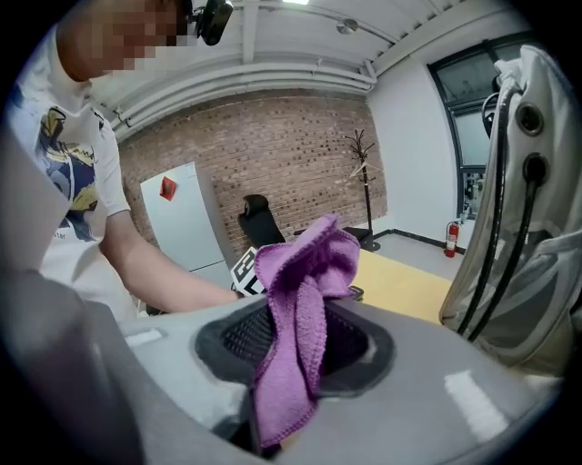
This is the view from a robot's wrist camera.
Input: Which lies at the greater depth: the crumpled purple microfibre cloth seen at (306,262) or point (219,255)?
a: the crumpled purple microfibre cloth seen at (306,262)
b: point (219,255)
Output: b: point (219,255)
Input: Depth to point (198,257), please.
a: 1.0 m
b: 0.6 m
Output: a: 1.0 m
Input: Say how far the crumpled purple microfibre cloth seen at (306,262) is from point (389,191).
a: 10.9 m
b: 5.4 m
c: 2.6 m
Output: c: 2.6 m
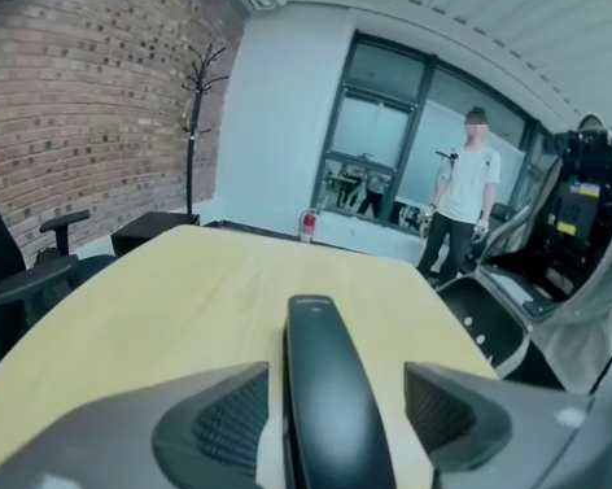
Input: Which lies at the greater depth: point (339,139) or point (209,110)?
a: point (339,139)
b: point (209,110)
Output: a: point (339,139)
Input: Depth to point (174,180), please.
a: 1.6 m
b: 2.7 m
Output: a: 1.6 m
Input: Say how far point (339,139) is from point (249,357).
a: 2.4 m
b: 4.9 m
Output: a: 2.4 m
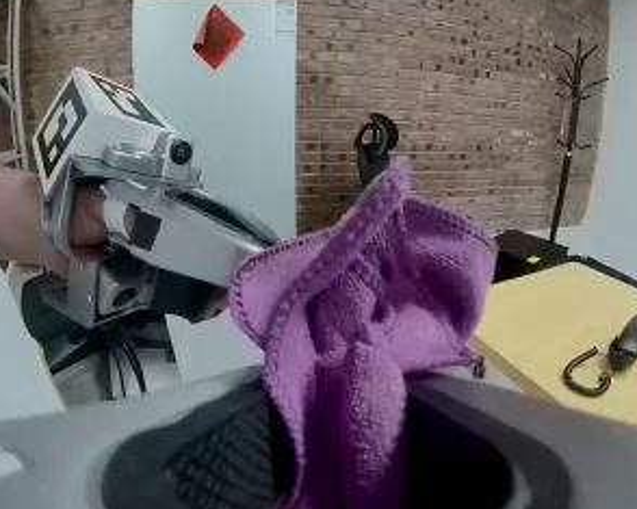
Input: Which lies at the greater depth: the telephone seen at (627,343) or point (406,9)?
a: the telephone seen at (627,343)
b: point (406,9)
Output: b: point (406,9)
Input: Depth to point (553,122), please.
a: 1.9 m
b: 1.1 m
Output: a: 1.9 m
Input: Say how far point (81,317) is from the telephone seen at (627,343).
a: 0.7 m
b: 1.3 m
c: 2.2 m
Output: a: 0.7 m
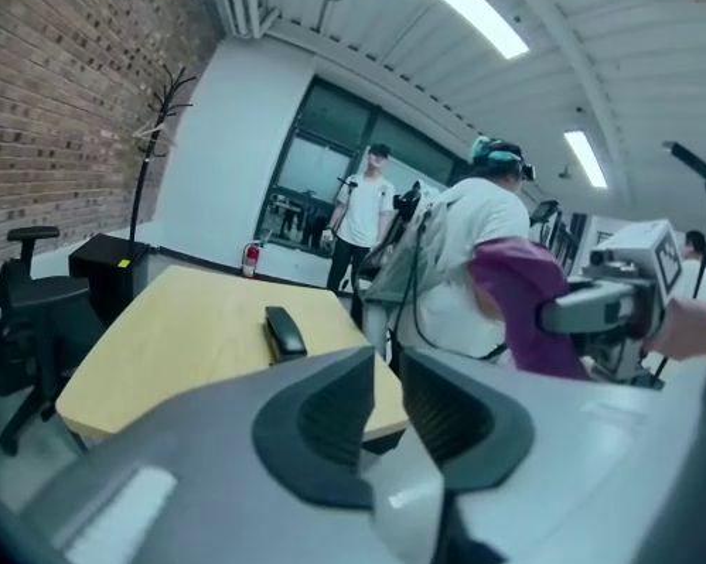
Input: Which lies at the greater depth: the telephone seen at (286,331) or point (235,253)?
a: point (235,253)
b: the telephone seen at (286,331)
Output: a: point (235,253)
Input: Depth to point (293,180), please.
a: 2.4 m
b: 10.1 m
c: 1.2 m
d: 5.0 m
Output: a: 2.4 m
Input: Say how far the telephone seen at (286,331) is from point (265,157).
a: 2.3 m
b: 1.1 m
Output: a: 2.3 m
